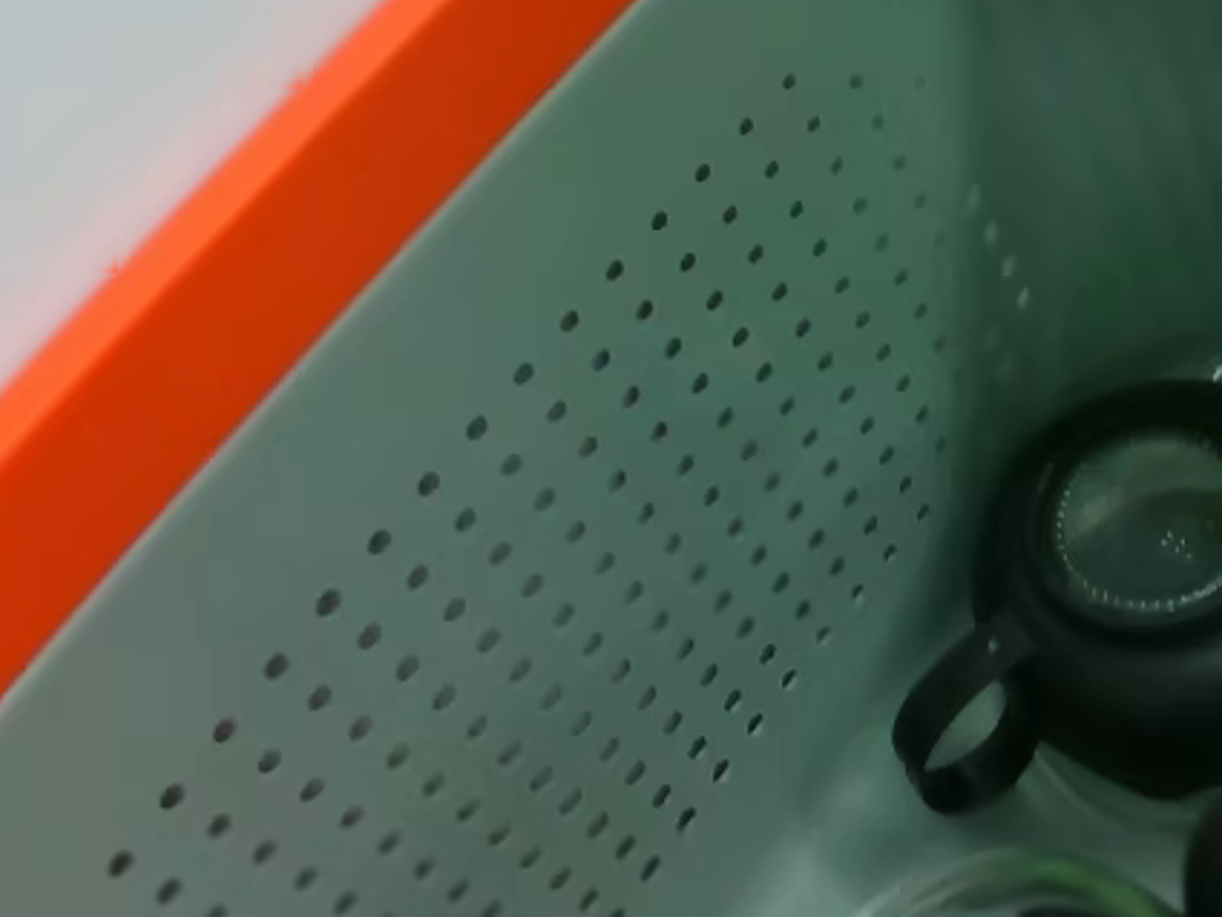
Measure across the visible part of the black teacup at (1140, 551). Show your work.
Real size ≈ 7.0 cm
Opposite edges: (1133, 391), (1153, 796)
Size in the image = √((1153 - 1133)² + (796 - 391)²) = 405 px
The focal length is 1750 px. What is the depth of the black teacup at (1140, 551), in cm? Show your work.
Distance = focal length · real size / size in the image = 1750 · 7.0 / 405 = 30.2 cm
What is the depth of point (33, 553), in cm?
20.3
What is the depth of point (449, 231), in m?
0.23
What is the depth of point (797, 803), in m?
0.33
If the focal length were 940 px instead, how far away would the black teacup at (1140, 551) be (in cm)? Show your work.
Distance = focal length · real size / size in the image = 940 · 7.0 / 405 = 16.2 cm
